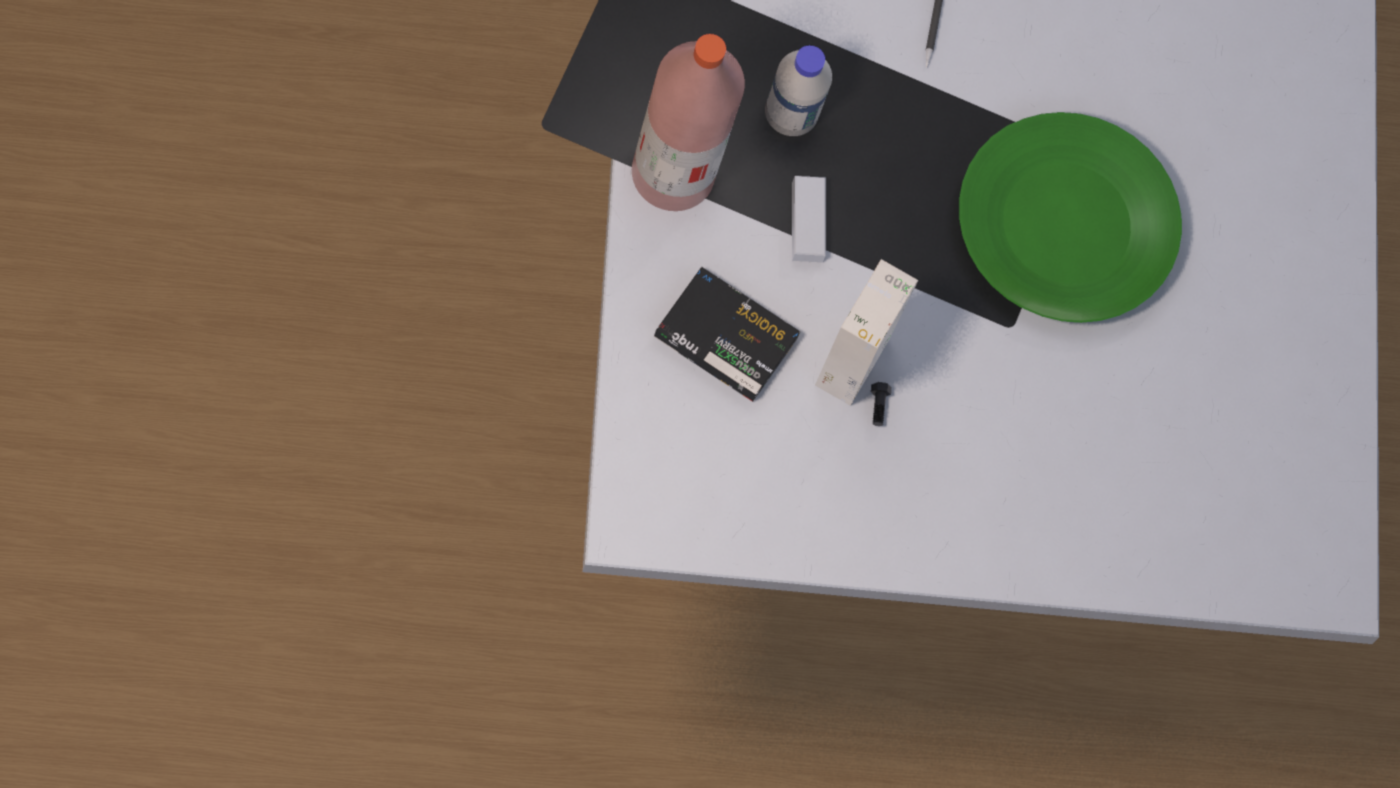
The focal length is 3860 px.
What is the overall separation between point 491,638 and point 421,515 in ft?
0.59

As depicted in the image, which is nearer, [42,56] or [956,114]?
[956,114]

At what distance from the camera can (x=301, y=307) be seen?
193.19 inches

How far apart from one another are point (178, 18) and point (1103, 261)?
4.902 ft

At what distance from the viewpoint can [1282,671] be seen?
16.096 feet

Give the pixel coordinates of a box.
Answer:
(727, 334)

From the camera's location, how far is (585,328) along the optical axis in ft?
16.23

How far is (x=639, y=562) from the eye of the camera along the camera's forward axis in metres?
3.90

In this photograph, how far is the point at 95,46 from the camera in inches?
196.56

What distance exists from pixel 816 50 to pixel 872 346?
1.120ft

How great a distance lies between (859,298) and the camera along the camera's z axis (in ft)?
12.61

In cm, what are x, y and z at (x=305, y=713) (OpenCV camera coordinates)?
(-48.3, 39.1, 473.0)

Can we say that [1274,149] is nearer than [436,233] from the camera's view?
Yes

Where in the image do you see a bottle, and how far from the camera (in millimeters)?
[687, 124], 3831 millimeters

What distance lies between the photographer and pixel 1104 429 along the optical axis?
4.02 meters

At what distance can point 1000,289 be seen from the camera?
4.03m

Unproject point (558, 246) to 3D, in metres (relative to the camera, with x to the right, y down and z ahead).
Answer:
(-0.182, -0.190, 4.979)

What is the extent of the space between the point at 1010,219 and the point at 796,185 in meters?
0.23
